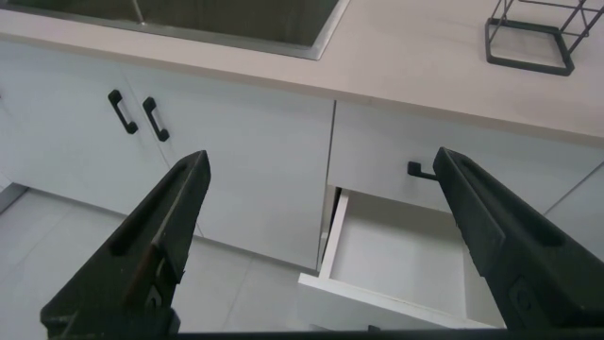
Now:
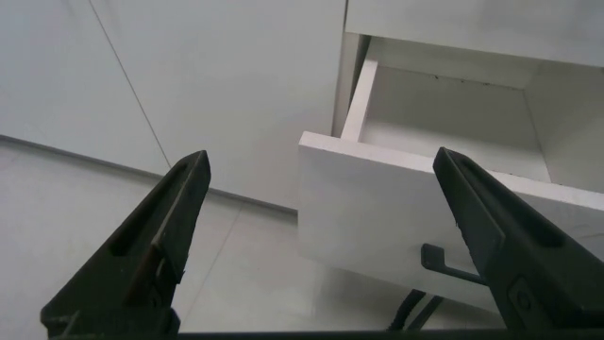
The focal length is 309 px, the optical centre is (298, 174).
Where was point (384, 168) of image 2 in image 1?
[342, 297]
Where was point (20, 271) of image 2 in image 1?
hidden
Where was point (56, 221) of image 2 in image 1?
hidden
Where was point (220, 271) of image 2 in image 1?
[238, 309]
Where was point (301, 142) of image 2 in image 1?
[300, 282]
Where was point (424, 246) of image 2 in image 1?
[368, 325]
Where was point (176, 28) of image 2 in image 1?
[216, 166]
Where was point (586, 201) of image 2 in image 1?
[438, 320]
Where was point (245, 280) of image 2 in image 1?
[257, 316]
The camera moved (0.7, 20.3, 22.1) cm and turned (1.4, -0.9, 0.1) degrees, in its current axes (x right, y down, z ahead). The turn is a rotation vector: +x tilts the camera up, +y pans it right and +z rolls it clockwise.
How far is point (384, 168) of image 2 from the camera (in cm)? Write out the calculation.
Match in image 1: (342, 297)
Lens distortion: small
Without the rotation = (342, 297) rotated by (-1.4, 0.9, -0.1) degrees = (348, 306)
Parallax in y = 306 - 168 = 138 px
Pixels from centre = 306 - 174 = 132 px
Depth = (focal length * move down - pixels from centre * move ahead) / parallax = (309 * 20.3 - 132 * 22.1) / 138 = (6272.7 - 2917.2) / 138 = 3355.5 / 138 = 24.3 cm
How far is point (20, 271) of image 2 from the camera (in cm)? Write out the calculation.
Match in image 1: hidden, so can't triangulate
Depth ~ 65.0 cm
